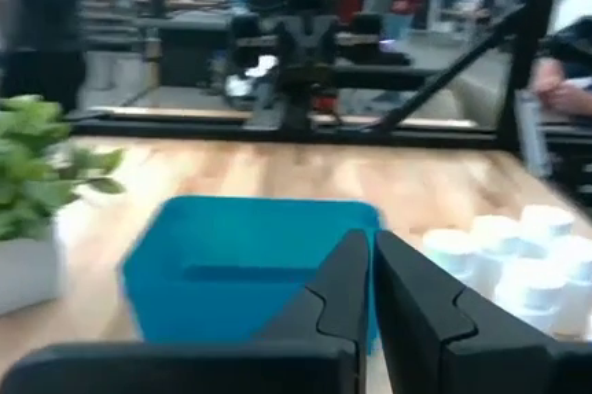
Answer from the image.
Would it be wrong to say the gripper is to the left of the bottles at (532, 269) in the wrist camera image?
Options: no | yes
=> no
Which side edge of the image does the bottles at (532, 269) manage to be nearer to than the plant, left or right?
Options: left | right
=> right
Nudging the plant sideways with fingers on its left side in the camera's view: away from the gripper or toward the gripper?
Options: toward the gripper | away from the gripper
=> toward the gripper
